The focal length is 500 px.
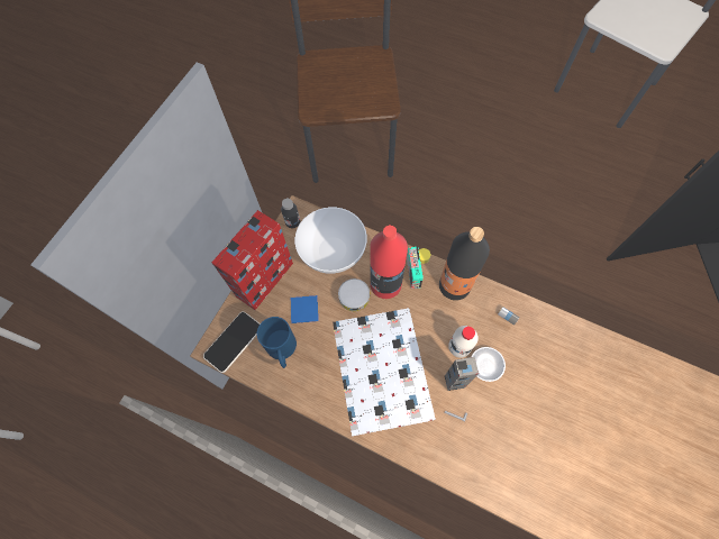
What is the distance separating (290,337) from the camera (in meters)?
1.22

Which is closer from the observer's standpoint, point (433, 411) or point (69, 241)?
point (69, 241)

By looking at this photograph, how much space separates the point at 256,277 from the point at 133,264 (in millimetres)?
295

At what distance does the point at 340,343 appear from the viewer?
131.1 centimetres

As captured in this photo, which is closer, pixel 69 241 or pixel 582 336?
pixel 69 241

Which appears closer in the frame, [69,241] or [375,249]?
[69,241]

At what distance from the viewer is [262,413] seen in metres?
2.07

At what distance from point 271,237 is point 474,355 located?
593 mm

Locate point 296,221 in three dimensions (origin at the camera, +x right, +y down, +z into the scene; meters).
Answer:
(-0.182, -0.137, 1.426)

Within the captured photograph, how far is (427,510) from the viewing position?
1.92 m

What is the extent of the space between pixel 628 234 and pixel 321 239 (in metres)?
1.68

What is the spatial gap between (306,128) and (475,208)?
0.91 meters

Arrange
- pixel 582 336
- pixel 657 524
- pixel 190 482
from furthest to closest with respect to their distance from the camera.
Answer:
pixel 190 482 → pixel 582 336 → pixel 657 524

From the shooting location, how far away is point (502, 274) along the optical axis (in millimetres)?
2301

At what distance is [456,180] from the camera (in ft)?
8.24

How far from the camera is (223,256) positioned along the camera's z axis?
45.60 inches

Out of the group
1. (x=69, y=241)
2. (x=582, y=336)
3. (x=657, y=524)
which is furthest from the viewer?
(x=582, y=336)

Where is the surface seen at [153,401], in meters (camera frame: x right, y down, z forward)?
(-0.872, 0.558, 2.101)

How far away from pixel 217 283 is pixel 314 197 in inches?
37.62

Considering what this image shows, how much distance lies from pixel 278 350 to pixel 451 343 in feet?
1.43

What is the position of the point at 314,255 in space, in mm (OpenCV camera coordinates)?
(-129, -40, 1406)

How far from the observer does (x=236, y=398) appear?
2.10 meters

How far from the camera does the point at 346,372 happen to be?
128.0cm
